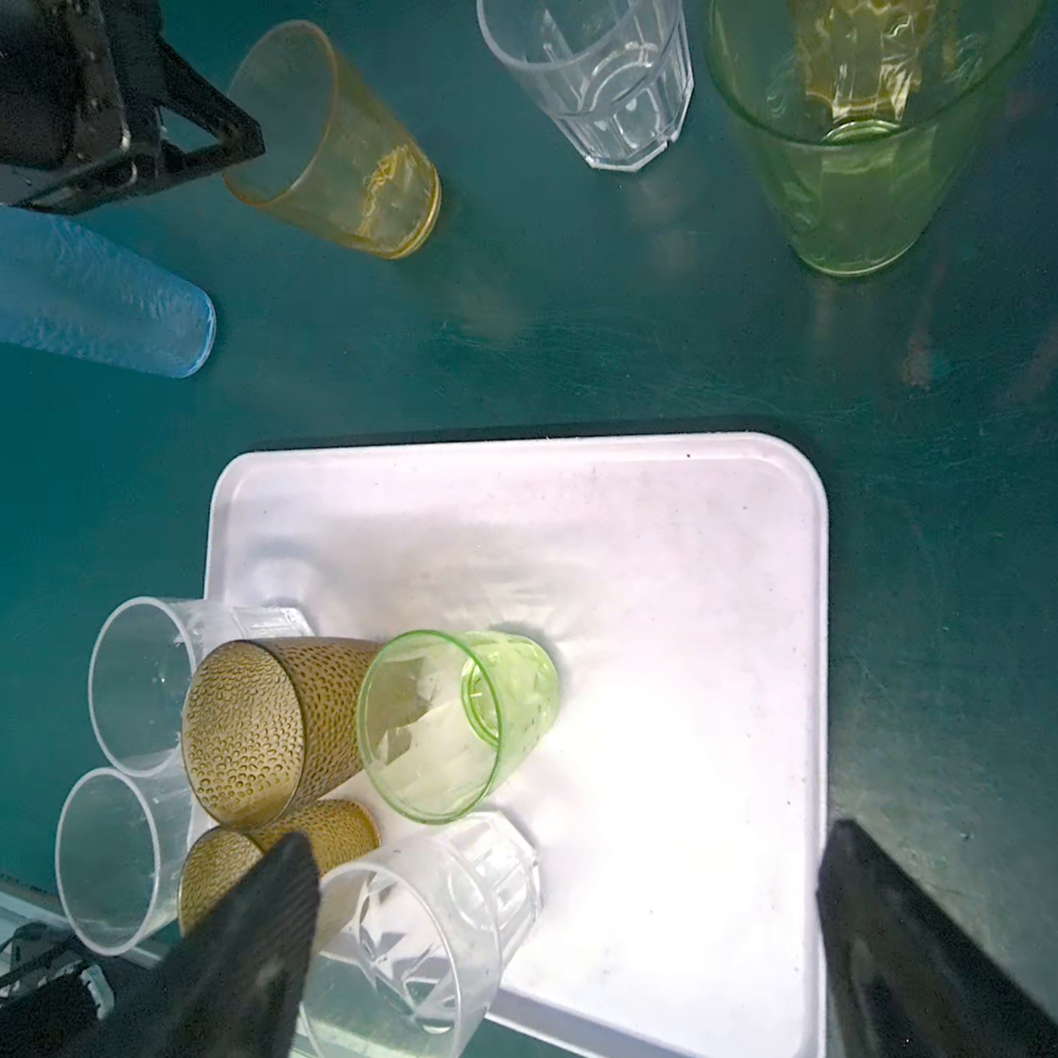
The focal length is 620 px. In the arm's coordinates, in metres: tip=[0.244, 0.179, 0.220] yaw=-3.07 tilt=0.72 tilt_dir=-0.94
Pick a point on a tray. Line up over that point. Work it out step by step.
Tray: at (638, 549)
Where the gripper would land: (737, 680)
Offset right in the image: about -0.045 m
Offset up in the image: about 0.056 m
Image right, in the arm's axes = (cos(yaw), sin(yaw)) = (cos(-3.07), sin(-3.07)) = (-0.997, -0.072)
Image up, in the arm's axes = (-sin(yaw), cos(yaw)) = (0.072, -0.997)
Move = offset right * image right + offset up * image up = -0.045 * (-0.997, -0.072) + 0.056 * (0.072, -0.997) = (0.049, -0.053) m
New position = tip + move = (0.244, 0.179) + (0.049, -0.053) = (0.293, 0.126) m
Length of the move = sqrt(0.049^2 + (-0.053)^2) = 0.072 m
Lined up already (within 0.02 m)? 0.072 >= 0.02, so no
